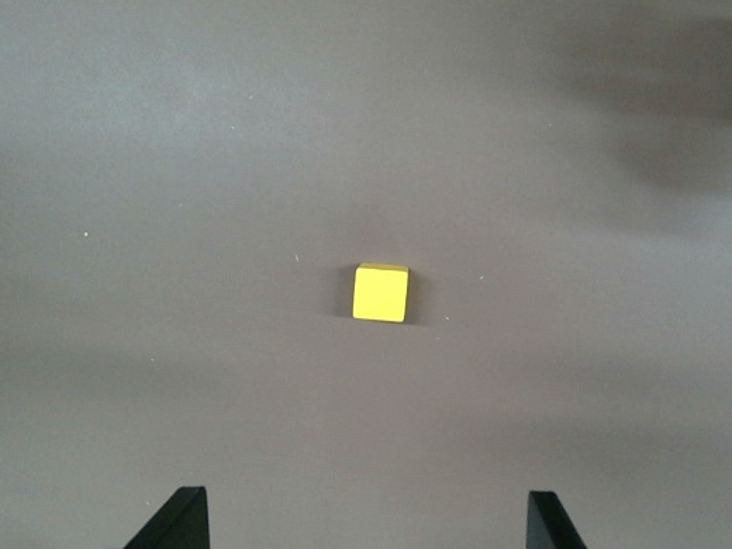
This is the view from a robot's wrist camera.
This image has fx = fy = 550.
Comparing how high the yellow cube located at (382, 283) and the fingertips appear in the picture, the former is higher.
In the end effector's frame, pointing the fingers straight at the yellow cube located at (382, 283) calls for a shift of 0.5 in to the left and 1.5 in up.
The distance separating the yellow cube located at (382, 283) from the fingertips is 14.6 in.
